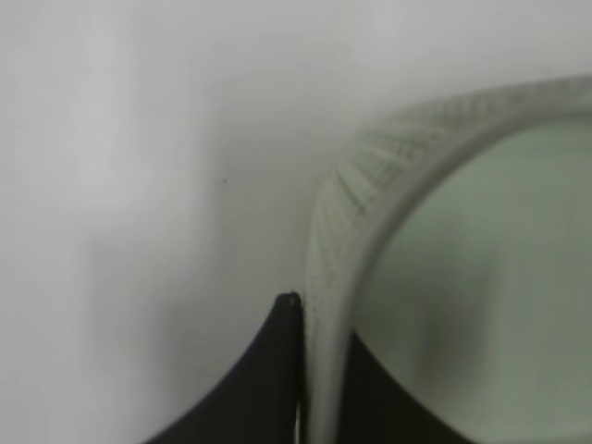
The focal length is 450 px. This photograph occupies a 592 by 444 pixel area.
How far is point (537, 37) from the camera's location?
0.681ft

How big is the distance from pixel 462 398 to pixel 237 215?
0.12m

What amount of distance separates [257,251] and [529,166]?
11.8cm

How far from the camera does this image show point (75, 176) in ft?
0.62

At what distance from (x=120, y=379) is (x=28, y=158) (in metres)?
0.11

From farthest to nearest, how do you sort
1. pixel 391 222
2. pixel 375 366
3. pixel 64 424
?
pixel 64 424
pixel 391 222
pixel 375 366

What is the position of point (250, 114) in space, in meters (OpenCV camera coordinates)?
(-0.020, -0.040, 0.198)

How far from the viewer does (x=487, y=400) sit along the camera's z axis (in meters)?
0.19

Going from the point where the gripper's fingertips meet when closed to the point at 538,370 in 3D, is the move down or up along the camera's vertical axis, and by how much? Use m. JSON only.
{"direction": "down", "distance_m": 0.032}

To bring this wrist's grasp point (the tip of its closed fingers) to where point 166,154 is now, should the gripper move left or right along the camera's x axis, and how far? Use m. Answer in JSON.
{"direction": "left", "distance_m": 0.059}

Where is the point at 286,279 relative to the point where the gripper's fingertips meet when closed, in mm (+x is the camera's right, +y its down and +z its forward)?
(-7, -1, 95)

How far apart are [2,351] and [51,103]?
0.364 feet

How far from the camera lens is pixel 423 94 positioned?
0.21 metres

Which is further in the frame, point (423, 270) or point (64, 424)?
point (64, 424)

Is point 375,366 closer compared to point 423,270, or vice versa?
point 375,366

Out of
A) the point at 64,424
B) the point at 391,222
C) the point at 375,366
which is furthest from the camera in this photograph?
the point at 64,424

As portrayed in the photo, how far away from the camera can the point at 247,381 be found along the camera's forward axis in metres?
0.08

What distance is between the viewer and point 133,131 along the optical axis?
0.19 meters

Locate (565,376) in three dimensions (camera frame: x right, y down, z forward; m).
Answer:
(0.112, 0.070, 0.191)

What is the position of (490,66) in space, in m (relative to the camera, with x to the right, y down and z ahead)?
(0.089, -0.064, 0.209)

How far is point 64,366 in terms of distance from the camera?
0.21m

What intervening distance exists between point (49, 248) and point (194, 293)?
0.06m

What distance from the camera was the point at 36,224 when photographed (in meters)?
0.19

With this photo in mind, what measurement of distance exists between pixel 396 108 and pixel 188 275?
0.400 ft

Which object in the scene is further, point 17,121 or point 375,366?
point 17,121

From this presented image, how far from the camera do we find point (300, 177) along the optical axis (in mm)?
206

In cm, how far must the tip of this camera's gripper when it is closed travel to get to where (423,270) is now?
7.5
